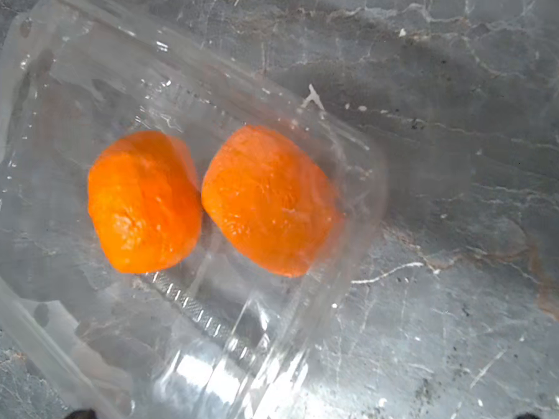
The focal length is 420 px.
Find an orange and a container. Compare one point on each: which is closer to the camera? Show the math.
Orange: at (145, 204), depth ~ 17.6 cm
Container: at (178, 350), depth ~ 21.4 cm
Comparison: 17.6 < 21.4
Closer: orange
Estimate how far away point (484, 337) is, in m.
0.162
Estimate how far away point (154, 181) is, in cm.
17.9
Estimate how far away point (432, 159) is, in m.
0.173
